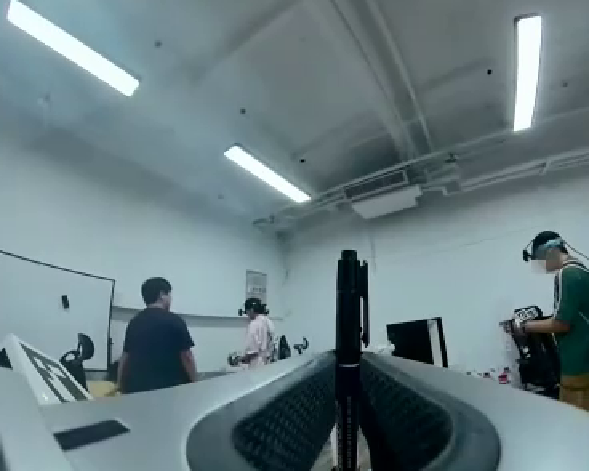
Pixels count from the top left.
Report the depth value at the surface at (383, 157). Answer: 10 feet.
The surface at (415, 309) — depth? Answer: 9 feet.
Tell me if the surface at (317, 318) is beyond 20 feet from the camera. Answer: No.
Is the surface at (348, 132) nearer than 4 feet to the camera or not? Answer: No.
